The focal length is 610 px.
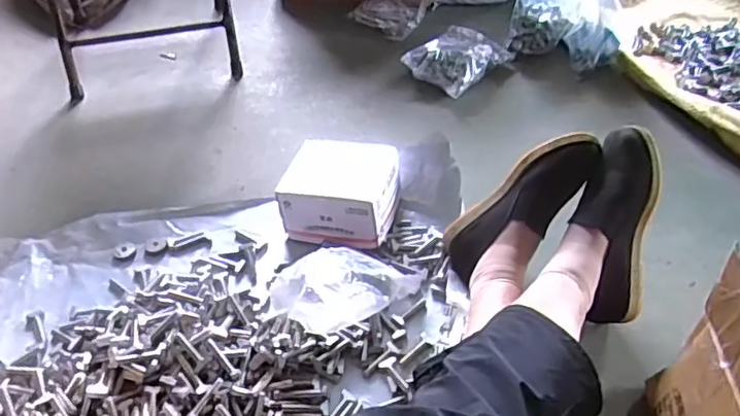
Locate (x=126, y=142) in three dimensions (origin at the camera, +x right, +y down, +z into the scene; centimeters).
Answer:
(-43.3, -11.6, 108.4)

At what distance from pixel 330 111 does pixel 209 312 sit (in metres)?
0.514

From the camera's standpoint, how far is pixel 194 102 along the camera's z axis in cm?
117.7

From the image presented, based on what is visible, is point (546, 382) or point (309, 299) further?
point (309, 299)

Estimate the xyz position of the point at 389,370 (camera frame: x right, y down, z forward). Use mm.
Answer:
(23, 199, 746)

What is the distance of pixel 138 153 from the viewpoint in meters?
1.062

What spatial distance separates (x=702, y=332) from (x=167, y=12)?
1296 millimetres

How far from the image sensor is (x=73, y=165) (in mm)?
1038

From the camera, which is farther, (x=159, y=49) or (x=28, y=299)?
(x=159, y=49)

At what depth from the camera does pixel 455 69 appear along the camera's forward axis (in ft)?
3.790

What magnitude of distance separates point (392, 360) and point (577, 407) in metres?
0.256

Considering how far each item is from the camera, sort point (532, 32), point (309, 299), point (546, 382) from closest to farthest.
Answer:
1. point (546, 382)
2. point (309, 299)
3. point (532, 32)

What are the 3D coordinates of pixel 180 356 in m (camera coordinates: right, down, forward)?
(-0.220, 0.173, 0.710)

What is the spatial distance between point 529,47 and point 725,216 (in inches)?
20.25

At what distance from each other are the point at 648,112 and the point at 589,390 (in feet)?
2.278

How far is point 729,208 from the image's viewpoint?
937 millimetres

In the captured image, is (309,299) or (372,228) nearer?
(309,299)

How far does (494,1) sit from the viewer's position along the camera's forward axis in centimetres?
142.7

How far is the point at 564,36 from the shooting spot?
123.0cm

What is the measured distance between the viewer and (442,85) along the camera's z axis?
3.815 feet

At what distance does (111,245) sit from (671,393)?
0.760 m

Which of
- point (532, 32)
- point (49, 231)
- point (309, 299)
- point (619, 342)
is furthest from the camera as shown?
point (532, 32)

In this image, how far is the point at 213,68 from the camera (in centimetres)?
125.0
